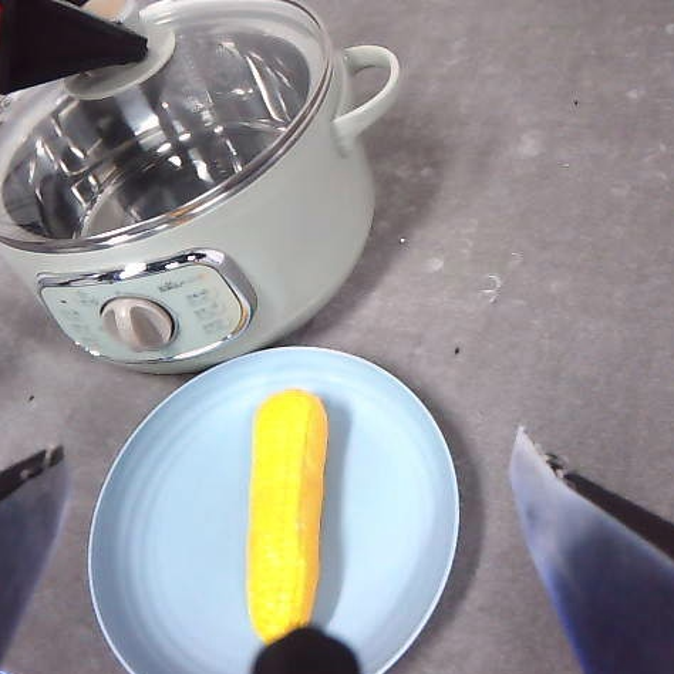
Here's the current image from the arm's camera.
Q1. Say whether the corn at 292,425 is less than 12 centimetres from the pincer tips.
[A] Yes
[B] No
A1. [B]

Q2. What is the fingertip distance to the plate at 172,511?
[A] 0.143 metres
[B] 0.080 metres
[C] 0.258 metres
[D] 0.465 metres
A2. [C]

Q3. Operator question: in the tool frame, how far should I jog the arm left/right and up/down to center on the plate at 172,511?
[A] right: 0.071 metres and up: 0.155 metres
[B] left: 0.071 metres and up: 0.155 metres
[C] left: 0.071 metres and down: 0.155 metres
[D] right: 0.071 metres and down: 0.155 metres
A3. [C]

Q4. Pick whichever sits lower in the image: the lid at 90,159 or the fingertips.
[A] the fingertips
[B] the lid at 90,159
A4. [A]

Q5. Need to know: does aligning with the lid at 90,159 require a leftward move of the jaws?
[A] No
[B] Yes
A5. [B]

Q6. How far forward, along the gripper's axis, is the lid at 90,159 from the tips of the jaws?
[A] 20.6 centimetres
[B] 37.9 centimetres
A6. [B]

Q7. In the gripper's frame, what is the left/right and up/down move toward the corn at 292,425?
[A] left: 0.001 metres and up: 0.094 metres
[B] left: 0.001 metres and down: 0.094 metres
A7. [B]

